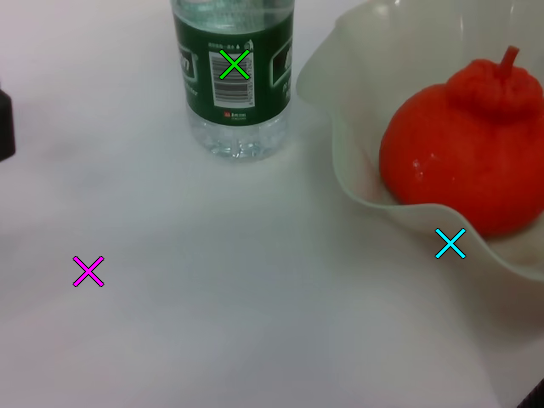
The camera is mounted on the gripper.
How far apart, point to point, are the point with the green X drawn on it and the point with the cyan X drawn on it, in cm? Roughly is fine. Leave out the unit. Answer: 14
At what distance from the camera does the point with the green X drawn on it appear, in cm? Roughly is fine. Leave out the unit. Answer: 25
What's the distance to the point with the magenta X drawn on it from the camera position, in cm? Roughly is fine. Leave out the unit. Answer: 25
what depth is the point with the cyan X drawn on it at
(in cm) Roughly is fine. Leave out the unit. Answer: 26
